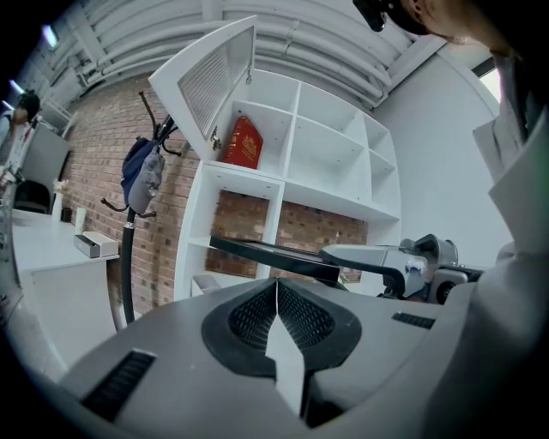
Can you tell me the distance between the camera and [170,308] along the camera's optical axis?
5.2cm

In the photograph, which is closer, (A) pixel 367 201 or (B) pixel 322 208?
(A) pixel 367 201

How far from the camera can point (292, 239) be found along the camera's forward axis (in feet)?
2.53

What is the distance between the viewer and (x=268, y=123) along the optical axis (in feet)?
1.82

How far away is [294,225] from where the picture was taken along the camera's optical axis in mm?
782

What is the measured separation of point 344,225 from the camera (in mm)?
860

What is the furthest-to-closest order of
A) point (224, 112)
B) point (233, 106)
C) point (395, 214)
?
point (395, 214) > point (233, 106) > point (224, 112)

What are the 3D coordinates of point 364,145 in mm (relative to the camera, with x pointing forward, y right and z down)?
(577, 492, -403)

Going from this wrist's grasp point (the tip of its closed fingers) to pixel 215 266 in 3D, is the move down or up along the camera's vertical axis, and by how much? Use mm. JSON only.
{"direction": "down", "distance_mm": 219}

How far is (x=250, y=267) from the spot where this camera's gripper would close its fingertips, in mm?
656

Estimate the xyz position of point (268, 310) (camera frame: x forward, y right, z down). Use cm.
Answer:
(9.1, -0.6, 7.5)

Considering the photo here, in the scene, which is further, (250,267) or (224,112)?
(250,267)

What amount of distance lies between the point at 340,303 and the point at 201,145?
18.44 inches

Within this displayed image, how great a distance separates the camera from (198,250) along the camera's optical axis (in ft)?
1.55

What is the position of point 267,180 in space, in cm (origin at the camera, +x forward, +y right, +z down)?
(43.9, -2.7, -13.1)

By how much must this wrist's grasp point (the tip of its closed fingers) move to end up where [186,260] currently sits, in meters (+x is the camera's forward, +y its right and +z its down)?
(0.261, -0.302, 0.087)

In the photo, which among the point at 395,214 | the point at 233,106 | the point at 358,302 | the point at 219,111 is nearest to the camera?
the point at 358,302

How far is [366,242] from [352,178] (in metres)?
0.48

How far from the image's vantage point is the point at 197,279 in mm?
441

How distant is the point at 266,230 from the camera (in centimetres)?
57.4

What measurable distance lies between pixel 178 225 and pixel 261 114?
2.398 feet

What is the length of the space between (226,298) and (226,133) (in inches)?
24.55

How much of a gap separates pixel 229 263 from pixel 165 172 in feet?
2.28

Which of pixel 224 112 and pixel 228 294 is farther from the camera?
pixel 224 112

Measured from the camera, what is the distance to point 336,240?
83.6 centimetres

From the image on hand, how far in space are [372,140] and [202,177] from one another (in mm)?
1202

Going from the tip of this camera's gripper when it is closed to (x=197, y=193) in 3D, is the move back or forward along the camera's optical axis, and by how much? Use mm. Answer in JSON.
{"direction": "forward", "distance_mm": 275}
